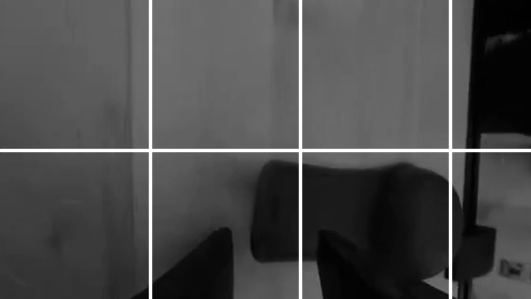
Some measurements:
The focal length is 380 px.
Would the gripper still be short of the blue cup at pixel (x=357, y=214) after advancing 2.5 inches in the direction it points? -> No.
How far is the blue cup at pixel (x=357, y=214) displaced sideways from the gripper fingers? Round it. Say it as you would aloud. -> Right by one inch.
